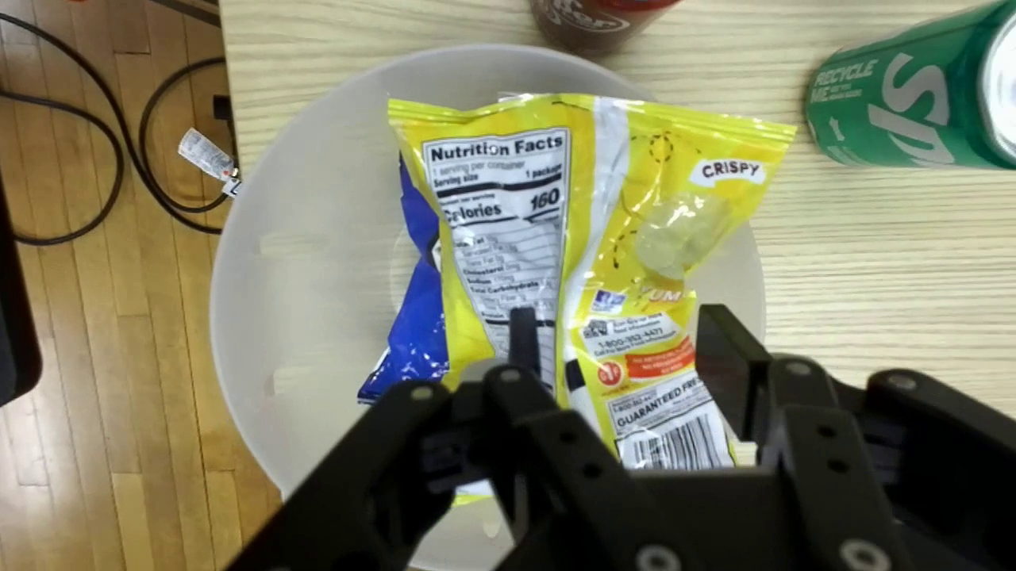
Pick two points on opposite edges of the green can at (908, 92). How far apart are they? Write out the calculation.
Actual size ~ 5.2 cm
Edges: (908, 29), (908, 166)
Size in the image = 166 - 29 = 137 px
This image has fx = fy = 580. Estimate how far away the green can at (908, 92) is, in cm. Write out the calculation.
Depth = focal length * actual size / size in the image = 580 * 5.2 / 137 = 22.0 cm
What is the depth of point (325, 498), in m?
0.090
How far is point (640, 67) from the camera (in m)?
0.273
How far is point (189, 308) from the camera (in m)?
1.096
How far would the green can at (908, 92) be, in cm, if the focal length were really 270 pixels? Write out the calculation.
Depth = focal length * actual size / size in the image = 270 * 5.2 / 137 = 10.2 cm
